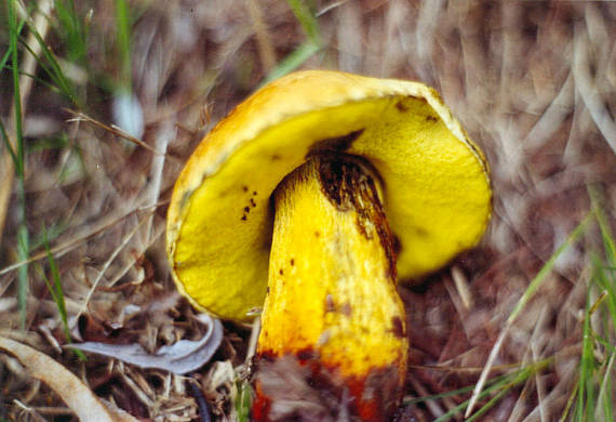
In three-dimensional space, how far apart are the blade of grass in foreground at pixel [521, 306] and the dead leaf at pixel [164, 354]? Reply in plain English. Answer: That's roughly 9.2 cm.
